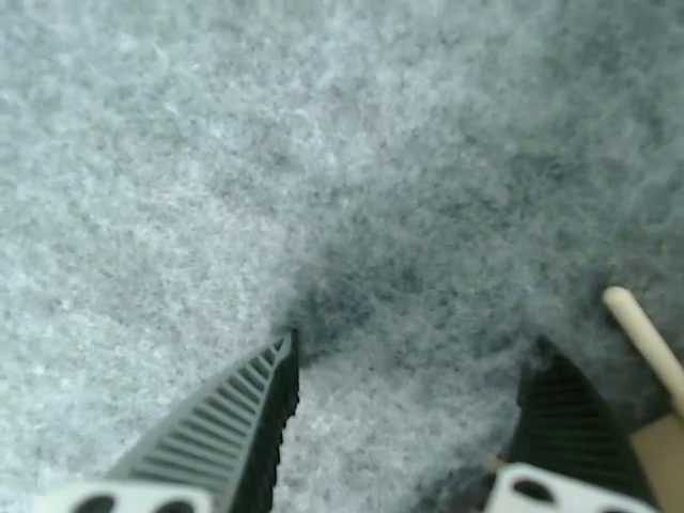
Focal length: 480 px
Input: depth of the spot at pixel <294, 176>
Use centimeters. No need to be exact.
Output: It's roughly 10 cm from the lens.
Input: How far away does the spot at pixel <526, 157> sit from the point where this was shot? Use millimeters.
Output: 102 mm.
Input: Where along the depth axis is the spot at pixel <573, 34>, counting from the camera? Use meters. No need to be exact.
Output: Approximately 0.09 m.
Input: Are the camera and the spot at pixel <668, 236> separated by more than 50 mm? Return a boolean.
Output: True
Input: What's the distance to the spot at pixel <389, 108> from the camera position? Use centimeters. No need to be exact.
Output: The depth is 10 cm.
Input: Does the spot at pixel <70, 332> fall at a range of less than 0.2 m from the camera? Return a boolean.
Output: True
